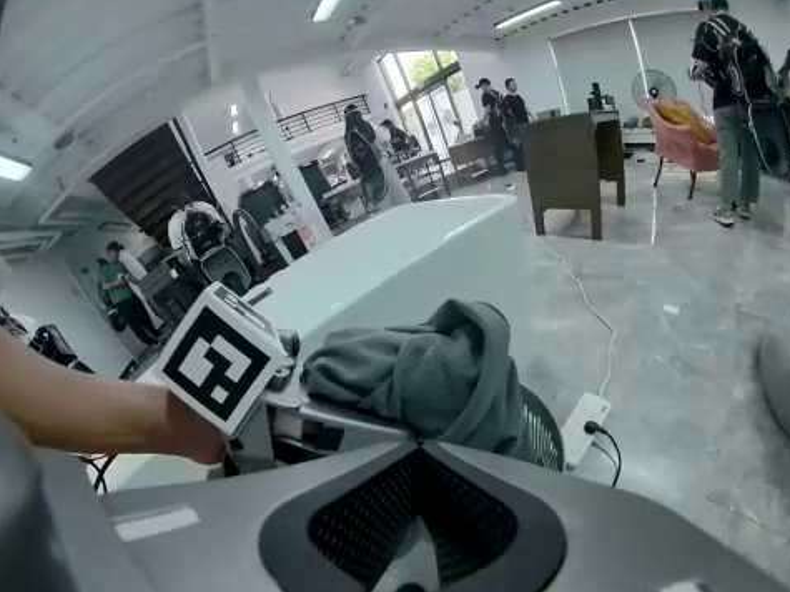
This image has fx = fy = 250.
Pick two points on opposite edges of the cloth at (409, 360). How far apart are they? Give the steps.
Actual size ≈ 16.6 cm
Edge pixels: (325, 342), (520, 384)
Size in pixels = √((520 - 325)² + (384 - 342)²) = 199 px
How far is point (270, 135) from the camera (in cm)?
233.8
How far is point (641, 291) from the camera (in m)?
0.892
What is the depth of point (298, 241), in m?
2.589
